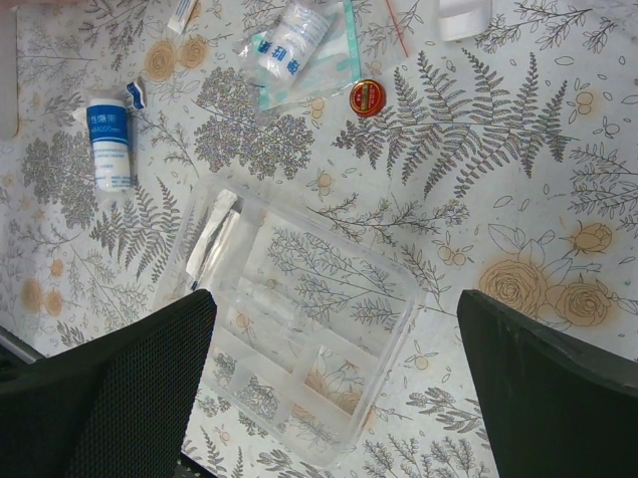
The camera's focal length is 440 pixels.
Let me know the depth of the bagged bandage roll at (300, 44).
Roughly 0.312 m
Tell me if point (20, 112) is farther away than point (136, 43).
Yes
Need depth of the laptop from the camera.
Laptop not visible
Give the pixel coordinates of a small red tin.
(368, 97)
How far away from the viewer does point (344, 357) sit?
Roughly 0.322 m
